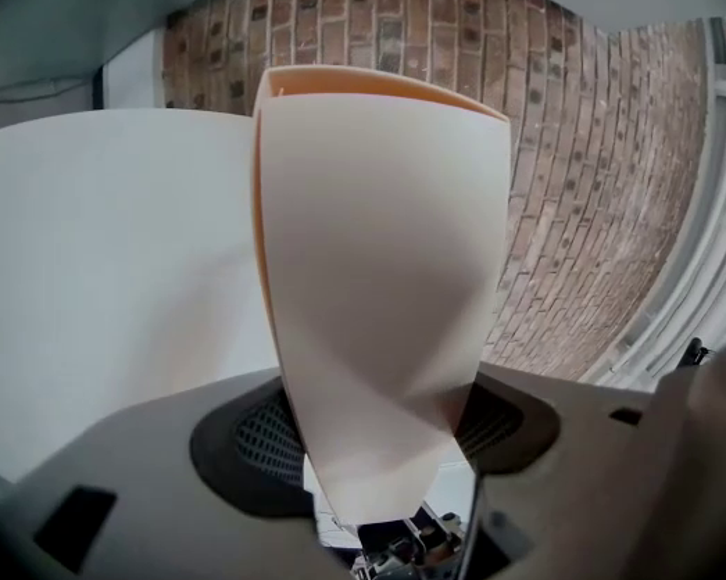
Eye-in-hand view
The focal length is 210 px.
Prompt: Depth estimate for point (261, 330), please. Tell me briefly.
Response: The distance between the lens and point (261, 330) is 16.0in.

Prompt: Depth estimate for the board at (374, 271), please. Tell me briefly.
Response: The distance between the lens and the board at (374, 271) is 2.4in.

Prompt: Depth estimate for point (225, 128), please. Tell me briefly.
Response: The distance between the lens and point (225, 128) is 8.5in.

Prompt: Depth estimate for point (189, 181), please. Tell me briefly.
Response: The distance between the lens and point (189, 181) is 7.4in.

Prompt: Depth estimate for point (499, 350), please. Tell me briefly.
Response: The distance between the lens and point (499, 350) is 33.5in.

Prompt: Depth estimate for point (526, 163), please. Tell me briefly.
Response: The distance between the lens and point (526, 163) is 15.0in.

